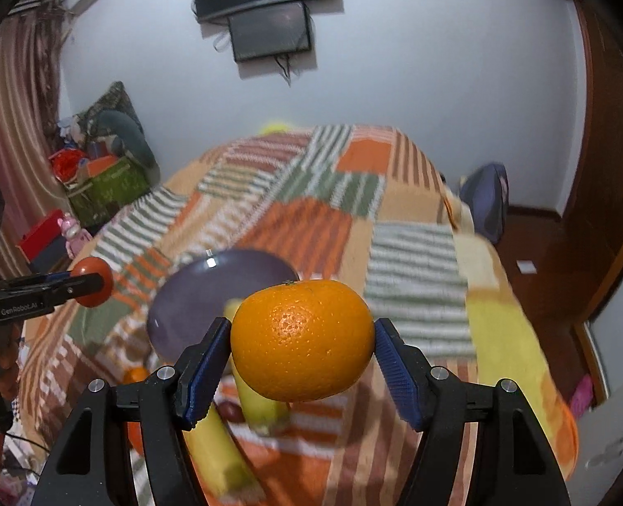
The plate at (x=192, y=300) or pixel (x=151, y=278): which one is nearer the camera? plate at (x=192, y=300)
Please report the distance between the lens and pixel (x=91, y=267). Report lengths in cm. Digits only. 17.0
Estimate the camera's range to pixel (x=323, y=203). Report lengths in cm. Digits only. 43.7
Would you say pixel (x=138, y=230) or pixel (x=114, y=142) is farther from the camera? pixel (x=114, y=142)
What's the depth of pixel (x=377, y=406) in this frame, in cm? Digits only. 18.0
